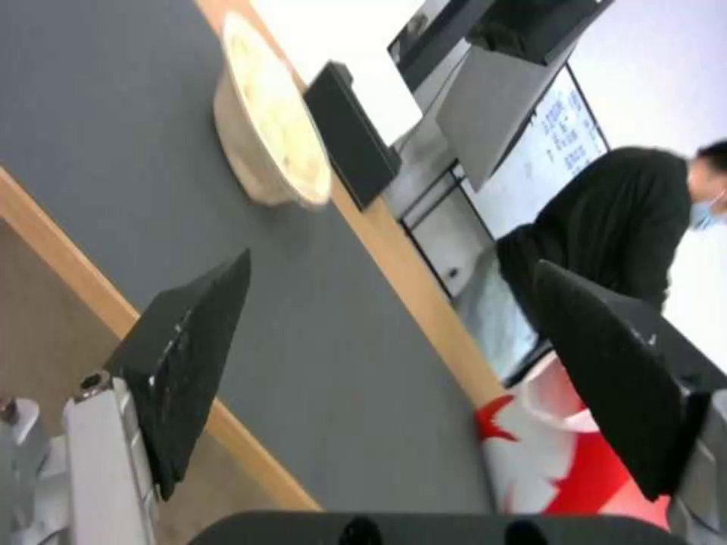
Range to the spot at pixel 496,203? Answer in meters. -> 2.91 meters
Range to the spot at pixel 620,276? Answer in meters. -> 1.21 meters
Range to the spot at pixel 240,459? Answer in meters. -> 0.29 meters
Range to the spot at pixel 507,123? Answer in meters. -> 1.74 meters
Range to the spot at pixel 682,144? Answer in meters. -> 2.68 meters
